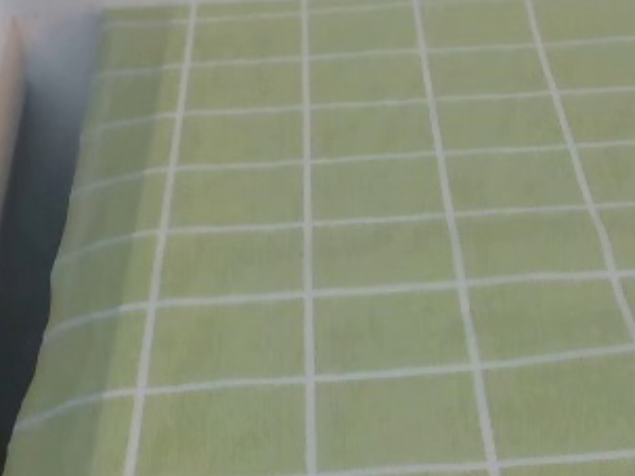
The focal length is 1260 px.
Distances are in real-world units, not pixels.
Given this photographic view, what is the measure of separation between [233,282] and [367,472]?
0.10 meters

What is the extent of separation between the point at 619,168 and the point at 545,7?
139mm

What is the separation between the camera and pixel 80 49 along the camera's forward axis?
0.62 metres

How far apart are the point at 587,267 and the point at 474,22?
0.19 metres

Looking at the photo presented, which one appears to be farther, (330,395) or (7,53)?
(7,53)

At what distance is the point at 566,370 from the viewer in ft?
1.25

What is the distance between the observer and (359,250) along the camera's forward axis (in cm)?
44.1

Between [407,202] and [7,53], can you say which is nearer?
[407,202]

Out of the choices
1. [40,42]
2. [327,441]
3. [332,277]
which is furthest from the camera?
[40,42]

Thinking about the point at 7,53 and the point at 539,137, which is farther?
the point at 7,53

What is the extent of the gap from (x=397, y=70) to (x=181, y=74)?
0.09 meters

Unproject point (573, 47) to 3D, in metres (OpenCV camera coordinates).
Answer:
(0.111, -0.083, 0.553)

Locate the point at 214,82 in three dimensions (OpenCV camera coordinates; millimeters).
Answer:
(-43, -65, 548)

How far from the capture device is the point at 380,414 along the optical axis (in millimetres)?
371

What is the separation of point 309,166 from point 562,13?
16.5 cm

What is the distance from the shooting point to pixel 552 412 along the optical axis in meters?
0.37

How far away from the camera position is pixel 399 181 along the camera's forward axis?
18.71 inches

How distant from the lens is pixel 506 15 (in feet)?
1.91

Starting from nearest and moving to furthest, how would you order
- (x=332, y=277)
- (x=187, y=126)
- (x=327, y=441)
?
(x=327, y=441) → (x=332, y=277) → (x=187, y=126)

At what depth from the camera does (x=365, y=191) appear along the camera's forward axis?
471 mm

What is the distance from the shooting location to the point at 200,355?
40.0cm

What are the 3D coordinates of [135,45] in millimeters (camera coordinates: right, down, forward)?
(-79, -84, 580)

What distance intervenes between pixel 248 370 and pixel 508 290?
91 millimetres
